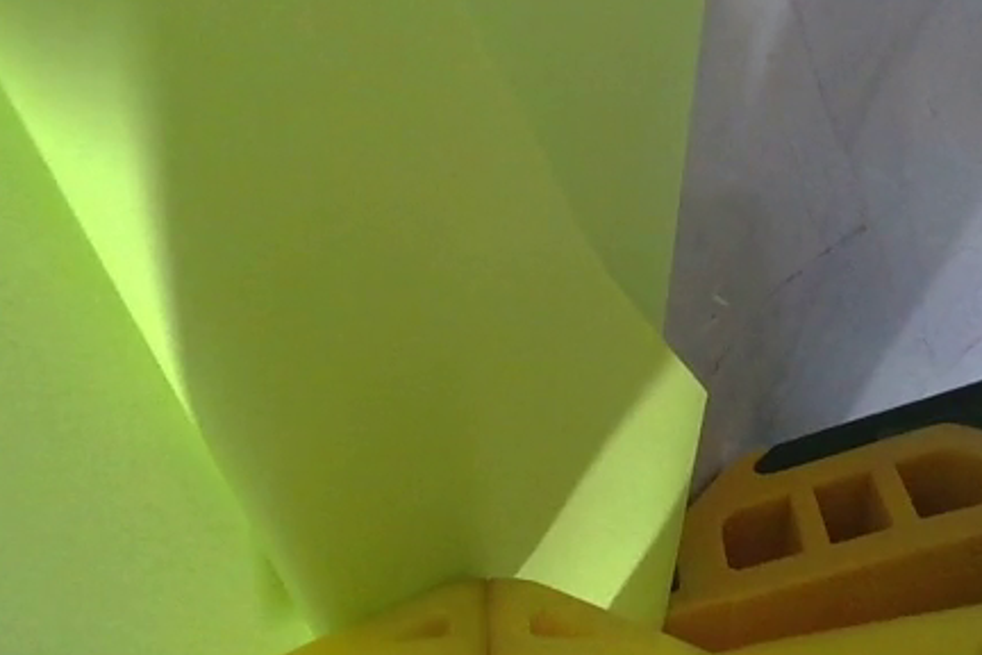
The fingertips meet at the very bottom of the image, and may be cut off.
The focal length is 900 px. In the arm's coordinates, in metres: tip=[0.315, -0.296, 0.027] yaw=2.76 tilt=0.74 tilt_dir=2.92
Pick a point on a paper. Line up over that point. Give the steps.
Paper: pixel (298, 164)
Where the gripper would land: (444, 597)
Gap right in the image ≈ -0.016 m
Gap up in the image ≈ 0.051 m
Image right, in the arm's axes = (cos(yaw), sin(yaw)) = (cos(2.76), sin(2.76)) = (-0.928, 0.372)
Image up, in the arm's axes = (-sin(yaw), cos(yaw)) = (-0.372, -0.928)
Move = gap right × image right + gap up × image up = -0.016 × (-0.928, 0.372) + 0.051 × (-0.372, -0.928) = (-0.004, -0.053) m
Target = tip + move = (0.315, -0.296) + (-0.004, -0.053) = (0.311, -0.349) m
Length of the move = √((-0.004)² + (-0.053)²) = 0.053 m
Lined up before moving (within 0.02 m)? 0.053 ≥ 0.02, so no
